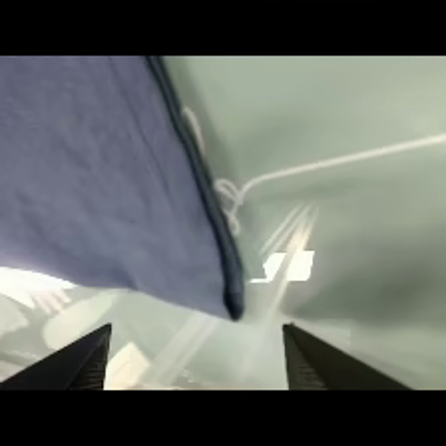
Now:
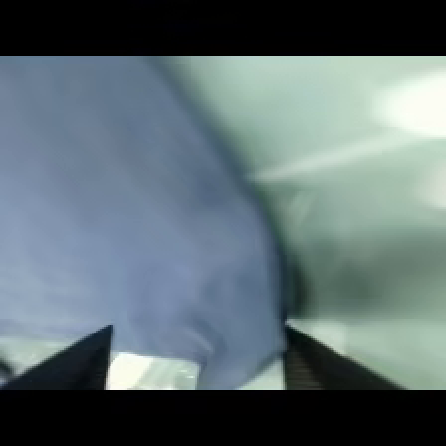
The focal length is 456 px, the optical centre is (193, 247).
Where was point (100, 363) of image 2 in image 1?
on the gripper
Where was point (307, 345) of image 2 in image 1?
on the gripper
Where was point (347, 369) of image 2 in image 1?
on the gripper
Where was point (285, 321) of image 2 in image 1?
moved
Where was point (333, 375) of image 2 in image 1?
on the gripper
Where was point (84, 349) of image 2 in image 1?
on the gripper
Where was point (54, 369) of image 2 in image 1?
on the gripper
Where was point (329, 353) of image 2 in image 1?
on the gripper
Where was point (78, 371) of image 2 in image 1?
on the gripper
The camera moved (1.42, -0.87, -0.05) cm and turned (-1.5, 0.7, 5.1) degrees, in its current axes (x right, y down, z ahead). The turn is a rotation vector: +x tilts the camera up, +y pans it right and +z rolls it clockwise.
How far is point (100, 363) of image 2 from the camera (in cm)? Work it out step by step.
Same point in image 1: it moves with the camera, so can't triangulate
Depth: about 17.1 cm
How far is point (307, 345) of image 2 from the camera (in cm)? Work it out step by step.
Same point in image 1: it moves with the camera, so can't triangulate
Depth: about 16.8 cm
